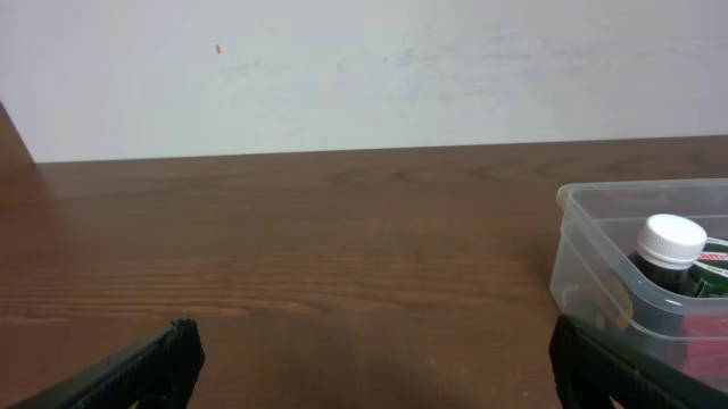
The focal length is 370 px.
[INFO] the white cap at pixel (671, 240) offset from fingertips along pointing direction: 11 cm
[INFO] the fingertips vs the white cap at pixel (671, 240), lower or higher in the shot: lower
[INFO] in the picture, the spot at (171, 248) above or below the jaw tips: above
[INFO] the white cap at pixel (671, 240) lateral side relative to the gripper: right
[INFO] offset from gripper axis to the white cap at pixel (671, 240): right 17 cm, down 4 cm
